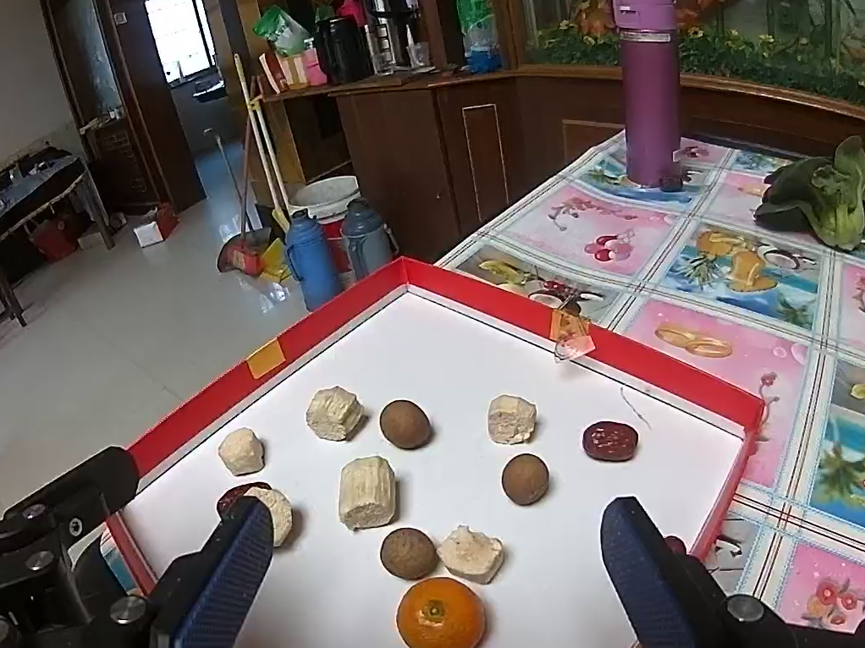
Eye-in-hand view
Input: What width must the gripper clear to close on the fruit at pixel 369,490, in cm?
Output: About 2.6 centimeters.
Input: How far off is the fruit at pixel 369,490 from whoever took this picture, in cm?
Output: About 22.0 centimeters.
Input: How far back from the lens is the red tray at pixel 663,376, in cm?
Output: About 26.1 centimeters.
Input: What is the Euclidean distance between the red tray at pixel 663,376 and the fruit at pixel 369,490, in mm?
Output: About 164 millimeters.
